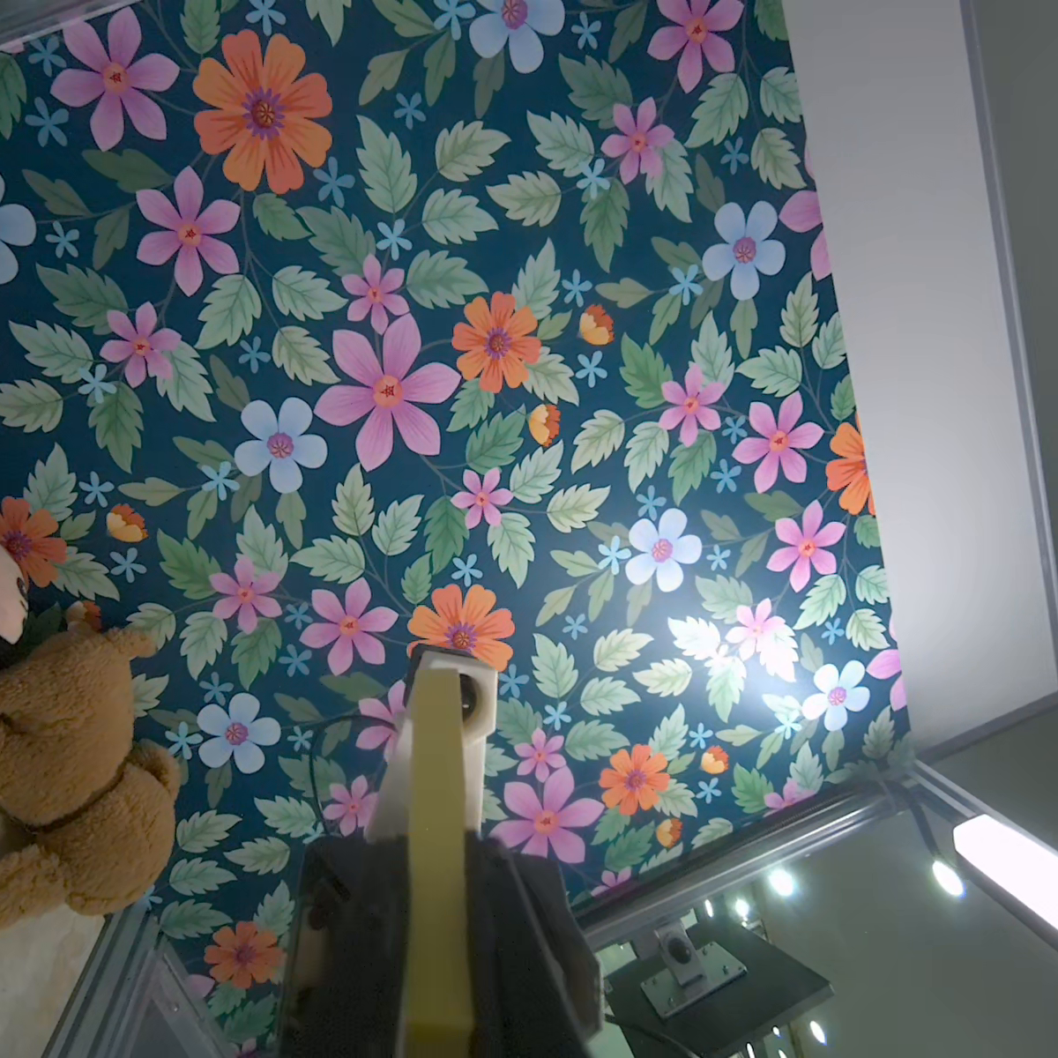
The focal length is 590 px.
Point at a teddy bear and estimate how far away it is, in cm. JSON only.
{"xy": [48, 751], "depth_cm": 50.3}
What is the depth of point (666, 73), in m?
0.561
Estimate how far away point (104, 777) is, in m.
0.536
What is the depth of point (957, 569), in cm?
76.0
